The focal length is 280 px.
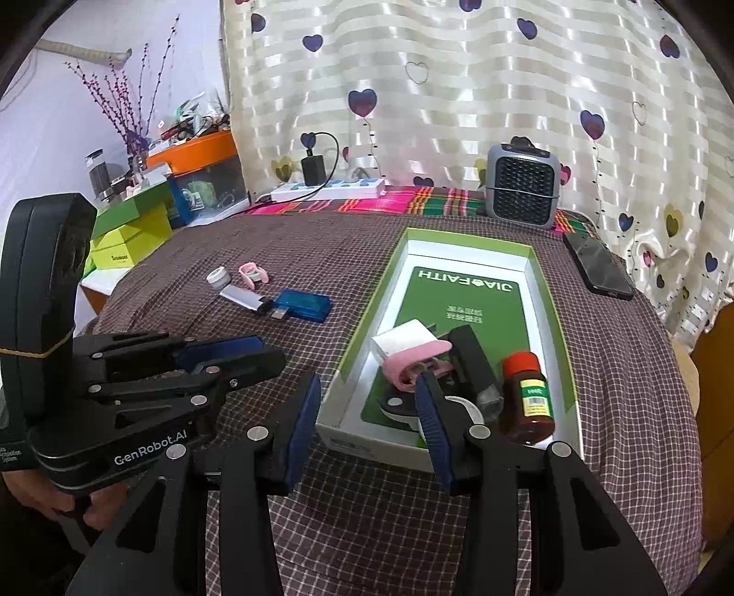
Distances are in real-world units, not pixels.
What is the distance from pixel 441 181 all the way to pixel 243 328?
51.5 centimetres

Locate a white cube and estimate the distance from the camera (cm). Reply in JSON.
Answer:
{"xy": [404, 344], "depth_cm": 19.3}

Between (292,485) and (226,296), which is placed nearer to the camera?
(292,485)

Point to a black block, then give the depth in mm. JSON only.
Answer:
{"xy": [475, 367], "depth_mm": 164}

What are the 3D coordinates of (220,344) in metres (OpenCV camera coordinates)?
(-0.089, 0.023, 0.156)

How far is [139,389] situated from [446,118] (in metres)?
0.614

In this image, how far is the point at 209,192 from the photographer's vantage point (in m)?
0.594

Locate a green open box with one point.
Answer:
(551,294)

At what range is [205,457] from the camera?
0.066m

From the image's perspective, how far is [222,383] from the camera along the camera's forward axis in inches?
4.57

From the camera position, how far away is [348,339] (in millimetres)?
232

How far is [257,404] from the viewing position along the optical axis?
18.9cm

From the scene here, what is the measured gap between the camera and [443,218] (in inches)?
16.52

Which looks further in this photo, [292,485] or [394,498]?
[394,498]

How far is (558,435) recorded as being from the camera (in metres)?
0.132

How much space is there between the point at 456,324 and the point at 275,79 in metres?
0.684

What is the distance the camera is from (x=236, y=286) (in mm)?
321

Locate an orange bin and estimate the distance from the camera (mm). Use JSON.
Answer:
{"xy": [193, 151], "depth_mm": 501}

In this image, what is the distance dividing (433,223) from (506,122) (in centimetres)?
28.8

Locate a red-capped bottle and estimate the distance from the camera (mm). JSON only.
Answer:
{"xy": [528, 394], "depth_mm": 137}

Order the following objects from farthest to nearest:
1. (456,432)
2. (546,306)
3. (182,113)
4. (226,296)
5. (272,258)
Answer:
1. (182,113)
2. (272,258)
3. (226,296)
4. (546,306)
5. (456,432)

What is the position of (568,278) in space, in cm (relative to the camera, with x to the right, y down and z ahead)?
(24.4, -3.5, 27.5)
